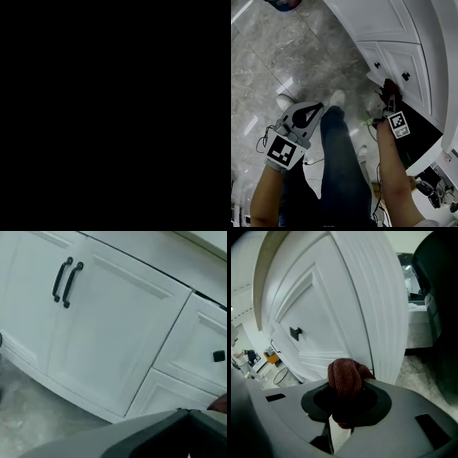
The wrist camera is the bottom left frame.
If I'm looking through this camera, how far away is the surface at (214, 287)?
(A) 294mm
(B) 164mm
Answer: (A) 294mm
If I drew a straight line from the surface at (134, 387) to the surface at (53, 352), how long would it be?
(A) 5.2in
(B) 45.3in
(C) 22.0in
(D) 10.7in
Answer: (D) 10.7in
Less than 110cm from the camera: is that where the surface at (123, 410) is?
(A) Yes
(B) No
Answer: (A) Yes
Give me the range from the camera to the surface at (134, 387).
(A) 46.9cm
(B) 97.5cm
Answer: (A) 46.9cm
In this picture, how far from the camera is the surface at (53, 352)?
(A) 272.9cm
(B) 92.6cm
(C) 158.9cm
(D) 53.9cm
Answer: (D) 53.9cm
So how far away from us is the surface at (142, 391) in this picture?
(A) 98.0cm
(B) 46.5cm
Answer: (B) 46.5cm
